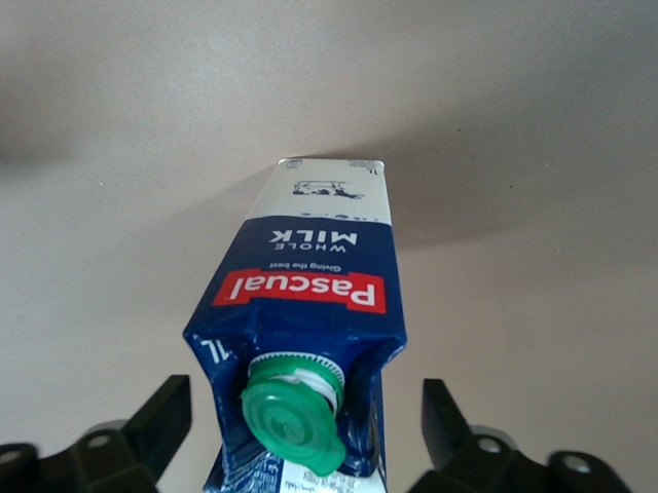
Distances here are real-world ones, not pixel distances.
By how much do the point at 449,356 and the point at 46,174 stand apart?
37.0 centimetres

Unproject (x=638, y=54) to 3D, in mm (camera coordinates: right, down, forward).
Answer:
(188, -120, 243)

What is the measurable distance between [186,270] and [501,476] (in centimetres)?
29.7

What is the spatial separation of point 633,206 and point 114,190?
1.280 feet

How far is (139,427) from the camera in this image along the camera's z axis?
0.115 metres

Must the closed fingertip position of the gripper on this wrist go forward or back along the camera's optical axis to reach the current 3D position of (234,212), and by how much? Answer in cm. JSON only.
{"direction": "forward", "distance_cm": 14.5}

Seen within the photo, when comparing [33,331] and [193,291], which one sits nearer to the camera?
[193,291]

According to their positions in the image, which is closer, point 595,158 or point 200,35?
point 200,35

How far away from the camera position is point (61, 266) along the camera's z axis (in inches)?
13.51

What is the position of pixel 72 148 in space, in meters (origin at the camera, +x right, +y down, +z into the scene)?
(-0.192, -0.076, 0.292)

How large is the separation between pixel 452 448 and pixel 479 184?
0.708 ft

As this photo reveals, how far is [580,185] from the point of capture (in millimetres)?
284

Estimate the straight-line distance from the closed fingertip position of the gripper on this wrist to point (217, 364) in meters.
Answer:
0.054

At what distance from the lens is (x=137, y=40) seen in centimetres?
25.5

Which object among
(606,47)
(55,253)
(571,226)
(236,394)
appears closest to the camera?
(236,394)

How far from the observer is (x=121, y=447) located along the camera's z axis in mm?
102

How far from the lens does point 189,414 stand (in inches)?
5.98

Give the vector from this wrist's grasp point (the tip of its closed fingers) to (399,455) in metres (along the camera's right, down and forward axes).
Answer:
(0.085, 0.166, 0.277)

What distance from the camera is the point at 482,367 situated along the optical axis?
0.372 m

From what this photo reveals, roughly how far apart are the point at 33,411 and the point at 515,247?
523mm

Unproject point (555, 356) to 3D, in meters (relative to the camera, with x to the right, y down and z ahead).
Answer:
(0.204, 0.097, 0.362)

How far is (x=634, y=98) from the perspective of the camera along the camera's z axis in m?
0.255

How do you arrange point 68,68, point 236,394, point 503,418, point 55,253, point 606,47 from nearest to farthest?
point 236,394 → point 606,47 → point 68,68 → point 55,253 → point 503,418

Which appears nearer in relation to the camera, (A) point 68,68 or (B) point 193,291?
(A) point 68,68

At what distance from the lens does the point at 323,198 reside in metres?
0.207

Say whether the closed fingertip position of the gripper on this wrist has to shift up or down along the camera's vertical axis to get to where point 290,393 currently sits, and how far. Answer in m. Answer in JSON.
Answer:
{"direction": "up", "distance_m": 0.022}

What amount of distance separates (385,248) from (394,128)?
137 millimetres
